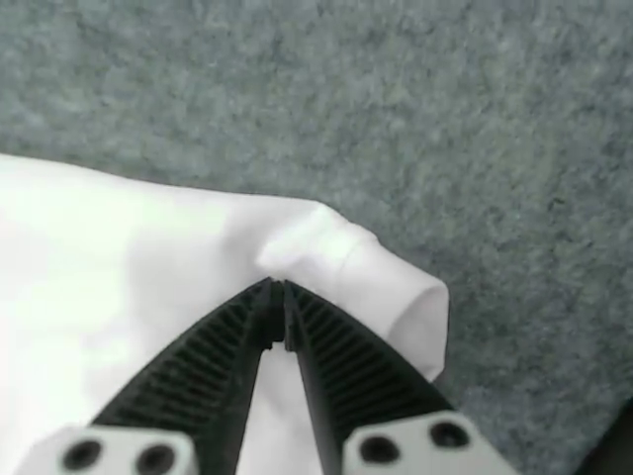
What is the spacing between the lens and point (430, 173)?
0.362 feet

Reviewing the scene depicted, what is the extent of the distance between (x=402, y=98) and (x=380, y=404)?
6.7cm

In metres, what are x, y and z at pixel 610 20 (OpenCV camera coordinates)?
(0.068, -0.048, 0.101)

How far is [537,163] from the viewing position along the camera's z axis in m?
0.110

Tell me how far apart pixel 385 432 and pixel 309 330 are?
3.3cm

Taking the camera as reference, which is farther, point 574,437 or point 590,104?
point 574,437

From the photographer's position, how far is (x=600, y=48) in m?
0.103

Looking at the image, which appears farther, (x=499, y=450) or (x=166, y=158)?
(x=499, y=450)

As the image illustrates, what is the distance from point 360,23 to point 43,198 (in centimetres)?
8.6

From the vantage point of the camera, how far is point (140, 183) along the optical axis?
0.363 feet

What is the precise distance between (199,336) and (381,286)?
0.045 m

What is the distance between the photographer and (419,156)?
0.109 m

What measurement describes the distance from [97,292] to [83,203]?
2.3cm

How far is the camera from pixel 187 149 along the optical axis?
0.108m

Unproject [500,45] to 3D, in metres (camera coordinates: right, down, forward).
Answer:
(0.043, -0.042, 0.102)

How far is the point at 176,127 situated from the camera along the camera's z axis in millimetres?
107

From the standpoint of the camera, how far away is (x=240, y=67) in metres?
0.103

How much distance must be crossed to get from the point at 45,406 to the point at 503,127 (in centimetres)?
14.2

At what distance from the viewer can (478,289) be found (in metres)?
0.120

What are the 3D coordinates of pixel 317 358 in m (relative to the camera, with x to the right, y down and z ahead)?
(0.001, 0.027, 0.097)

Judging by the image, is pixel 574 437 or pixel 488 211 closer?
pixel 488 211
